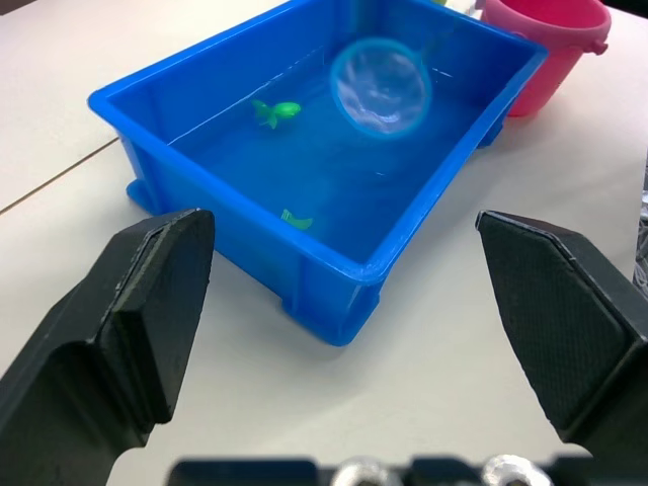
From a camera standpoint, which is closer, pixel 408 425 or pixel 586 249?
pixel 586 249

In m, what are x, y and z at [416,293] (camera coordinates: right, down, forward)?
(0.053, 0.027, 0.221)

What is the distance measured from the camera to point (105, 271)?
62 millimetres

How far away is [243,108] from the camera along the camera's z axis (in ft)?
0.935

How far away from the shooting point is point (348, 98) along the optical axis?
279 mm

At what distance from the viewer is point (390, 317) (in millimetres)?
211

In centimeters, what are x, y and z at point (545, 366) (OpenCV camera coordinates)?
(4.1, 2.2, 7.2)

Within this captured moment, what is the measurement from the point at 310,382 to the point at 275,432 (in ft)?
0.091

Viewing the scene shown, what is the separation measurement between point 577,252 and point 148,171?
0.188 m

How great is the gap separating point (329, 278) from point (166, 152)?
0.087 m

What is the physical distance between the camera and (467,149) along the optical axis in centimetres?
19.2

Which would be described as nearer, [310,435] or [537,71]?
[310,435]

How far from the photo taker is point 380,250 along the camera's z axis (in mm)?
145

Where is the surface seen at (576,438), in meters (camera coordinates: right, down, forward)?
(0.043, 0.032, 0.065)

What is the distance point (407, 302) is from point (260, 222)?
0.353 feet

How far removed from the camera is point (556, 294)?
6.8cm

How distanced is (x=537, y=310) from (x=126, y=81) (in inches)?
8.32

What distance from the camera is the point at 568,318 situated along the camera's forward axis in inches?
2.57

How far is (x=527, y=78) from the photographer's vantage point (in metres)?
0.264

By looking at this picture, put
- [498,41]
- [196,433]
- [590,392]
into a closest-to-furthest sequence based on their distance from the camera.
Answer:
[590,392] < [196,433] < [498,41]

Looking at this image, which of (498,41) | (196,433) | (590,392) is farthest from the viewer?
(498,41)

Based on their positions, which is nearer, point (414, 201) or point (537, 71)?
point (414, 201)
